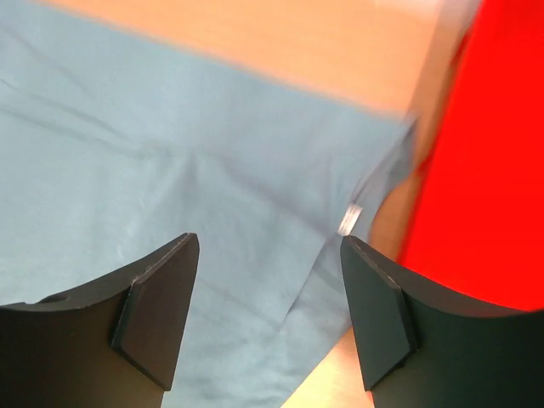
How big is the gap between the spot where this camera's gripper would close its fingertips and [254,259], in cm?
19.5

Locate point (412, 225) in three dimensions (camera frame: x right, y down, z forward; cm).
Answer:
(13.9, 2.2, 33.1)

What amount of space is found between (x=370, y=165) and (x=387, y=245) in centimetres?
8.6

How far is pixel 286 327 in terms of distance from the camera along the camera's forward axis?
330mm

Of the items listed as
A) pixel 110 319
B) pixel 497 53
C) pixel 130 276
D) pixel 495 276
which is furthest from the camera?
pixel 497 53

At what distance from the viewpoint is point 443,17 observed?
15.12 inches

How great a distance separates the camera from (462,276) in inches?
13.18

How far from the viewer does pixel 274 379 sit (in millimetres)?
323

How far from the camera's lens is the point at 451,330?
0.191 ft

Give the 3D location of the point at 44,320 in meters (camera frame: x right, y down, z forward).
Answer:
(-0.036, 0.018, 0.051)

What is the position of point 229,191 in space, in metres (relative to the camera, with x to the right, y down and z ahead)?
(-0.047, -0.013, 0.351)

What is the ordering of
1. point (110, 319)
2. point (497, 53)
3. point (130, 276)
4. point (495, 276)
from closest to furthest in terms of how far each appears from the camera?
1. point (110, 319)
2. point (130, 276)
3. point (495, 276)
4. point (497, 53)

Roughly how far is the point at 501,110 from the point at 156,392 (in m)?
0.415

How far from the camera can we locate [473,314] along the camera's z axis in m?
0.060

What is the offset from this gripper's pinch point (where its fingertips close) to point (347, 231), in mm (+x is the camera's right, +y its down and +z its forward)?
(79, 11, 193)

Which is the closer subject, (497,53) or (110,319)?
(110,319)

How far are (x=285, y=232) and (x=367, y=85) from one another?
0.189 m

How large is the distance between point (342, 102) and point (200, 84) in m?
0.161

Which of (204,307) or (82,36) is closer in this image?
(204,307)

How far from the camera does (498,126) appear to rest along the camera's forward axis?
0.356 metres

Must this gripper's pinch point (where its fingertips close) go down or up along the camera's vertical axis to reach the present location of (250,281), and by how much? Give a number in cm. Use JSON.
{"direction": "down", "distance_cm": 6.1}

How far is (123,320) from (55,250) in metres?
0.331

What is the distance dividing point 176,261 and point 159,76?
320 mm

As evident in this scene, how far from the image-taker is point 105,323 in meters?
0.070

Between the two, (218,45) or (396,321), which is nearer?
(396,321)

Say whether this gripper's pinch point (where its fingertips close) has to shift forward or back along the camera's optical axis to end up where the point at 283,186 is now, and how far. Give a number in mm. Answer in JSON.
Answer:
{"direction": "forward", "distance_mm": 201}

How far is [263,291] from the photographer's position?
0.334m
